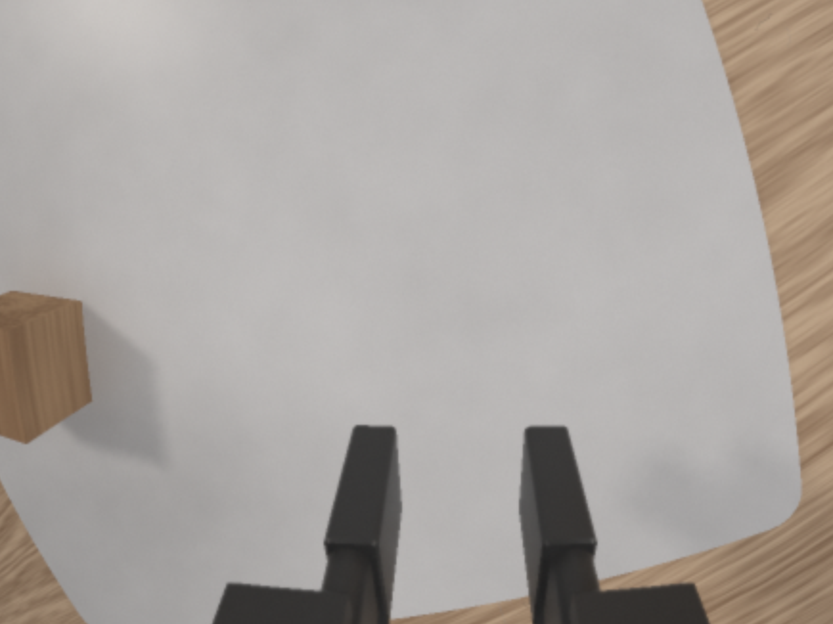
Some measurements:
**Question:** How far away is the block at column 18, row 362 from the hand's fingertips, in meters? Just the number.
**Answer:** 0.14

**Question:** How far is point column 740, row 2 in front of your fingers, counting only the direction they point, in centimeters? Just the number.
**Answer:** 7

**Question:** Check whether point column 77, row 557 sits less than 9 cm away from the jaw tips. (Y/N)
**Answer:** N.

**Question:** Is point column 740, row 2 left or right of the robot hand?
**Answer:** right

